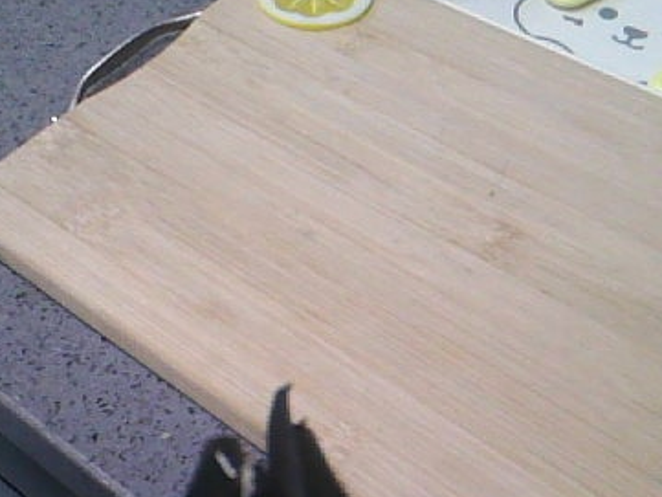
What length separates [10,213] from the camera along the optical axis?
1.151 ft

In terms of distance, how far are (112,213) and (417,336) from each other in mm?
129

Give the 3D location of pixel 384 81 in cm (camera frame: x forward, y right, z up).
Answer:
(41.4, 2.4, 7.6)

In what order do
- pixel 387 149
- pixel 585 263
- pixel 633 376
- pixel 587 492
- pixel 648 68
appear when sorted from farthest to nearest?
pixel 648 68 → pixel 387 149 → pixel 585 263 → pixel 633 376 → pixel 587 492

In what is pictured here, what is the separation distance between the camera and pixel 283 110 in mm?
398

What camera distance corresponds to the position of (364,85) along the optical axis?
0.41m

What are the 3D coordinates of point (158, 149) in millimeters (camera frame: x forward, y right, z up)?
(378, -73, 42)

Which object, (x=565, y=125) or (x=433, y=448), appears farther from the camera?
(x=565, y=125)

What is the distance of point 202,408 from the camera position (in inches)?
12.60

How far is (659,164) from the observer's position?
0.39 m

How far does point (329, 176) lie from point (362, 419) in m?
0.11

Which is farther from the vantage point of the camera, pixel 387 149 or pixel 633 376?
pixel 387 149

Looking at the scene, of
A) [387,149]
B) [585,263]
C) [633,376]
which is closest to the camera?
[633,376]

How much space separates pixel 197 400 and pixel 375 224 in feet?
0.33

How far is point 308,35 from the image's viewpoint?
432 mm

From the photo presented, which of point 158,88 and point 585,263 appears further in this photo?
point 158,88

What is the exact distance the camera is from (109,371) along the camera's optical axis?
32.7 cm

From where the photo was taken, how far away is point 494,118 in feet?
1.32

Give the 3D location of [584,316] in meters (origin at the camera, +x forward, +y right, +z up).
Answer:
(0.339, 0.091, -0.025)

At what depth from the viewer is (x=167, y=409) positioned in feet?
1.05

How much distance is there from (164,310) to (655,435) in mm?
172

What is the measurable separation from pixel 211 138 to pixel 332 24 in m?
0.09

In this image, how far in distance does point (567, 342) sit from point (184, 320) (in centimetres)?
13.7
